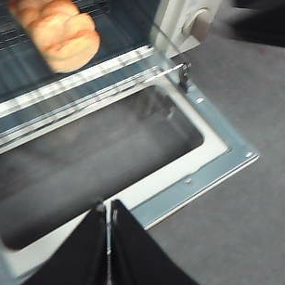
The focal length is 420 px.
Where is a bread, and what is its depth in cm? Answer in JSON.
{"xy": [54, 27], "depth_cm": 38.1}
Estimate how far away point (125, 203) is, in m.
0.378
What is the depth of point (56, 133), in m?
0.452
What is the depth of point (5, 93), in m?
0.414
